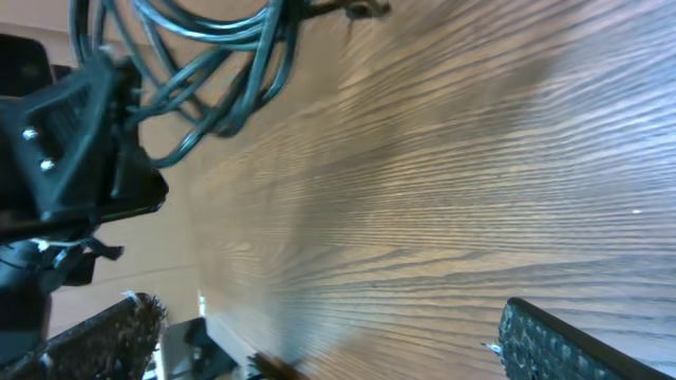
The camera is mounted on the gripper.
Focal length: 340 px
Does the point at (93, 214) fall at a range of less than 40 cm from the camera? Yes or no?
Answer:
yes
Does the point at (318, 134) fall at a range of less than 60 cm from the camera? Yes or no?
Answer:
yes
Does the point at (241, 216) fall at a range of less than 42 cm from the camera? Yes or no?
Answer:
no
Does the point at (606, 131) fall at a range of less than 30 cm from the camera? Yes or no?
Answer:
yes
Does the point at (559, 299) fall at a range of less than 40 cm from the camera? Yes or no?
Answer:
yes
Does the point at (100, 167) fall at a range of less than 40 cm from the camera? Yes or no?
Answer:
yes
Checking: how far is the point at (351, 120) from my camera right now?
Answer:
Depth: 33.4 cm.
